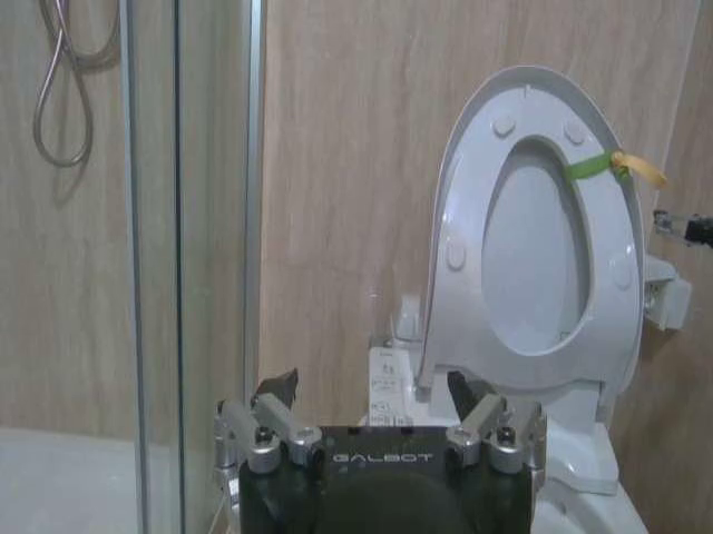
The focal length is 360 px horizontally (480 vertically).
| the toilet lid span across | 377 millimeters. |
